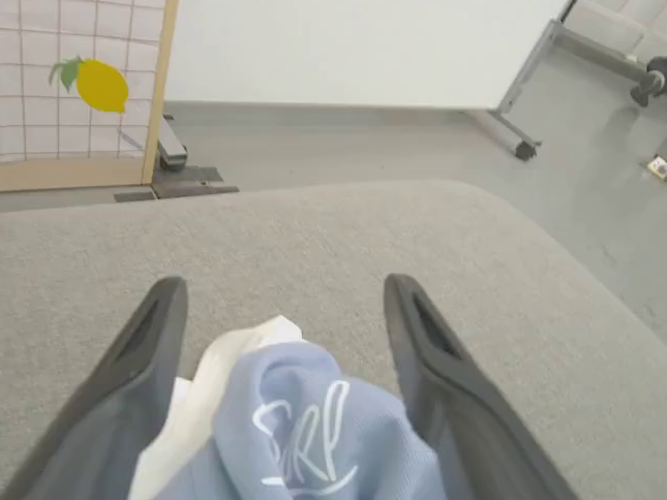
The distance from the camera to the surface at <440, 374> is 82 millimetres.
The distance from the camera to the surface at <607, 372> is 432 millimetres.
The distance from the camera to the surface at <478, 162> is 1547 millimetres.
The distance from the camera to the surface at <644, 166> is 2044 millimetres.
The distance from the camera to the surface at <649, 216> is 1717 millimetres.
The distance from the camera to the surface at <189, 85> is 1031 millimetres.
